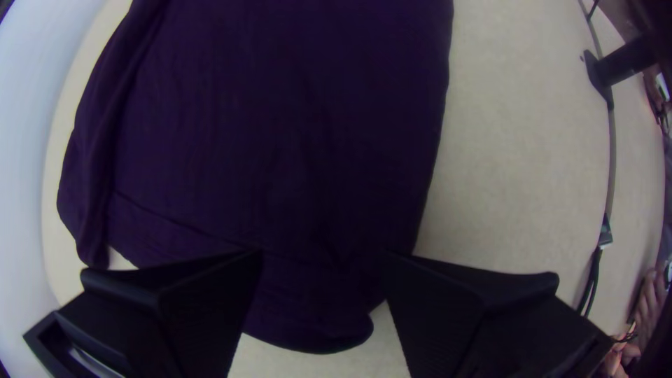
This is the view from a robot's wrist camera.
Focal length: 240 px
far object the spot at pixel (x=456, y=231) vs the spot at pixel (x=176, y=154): the spot at pixel (x=176, y=154)
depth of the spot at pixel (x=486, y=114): 11.5 cm
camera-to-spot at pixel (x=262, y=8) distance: 13.6 cm
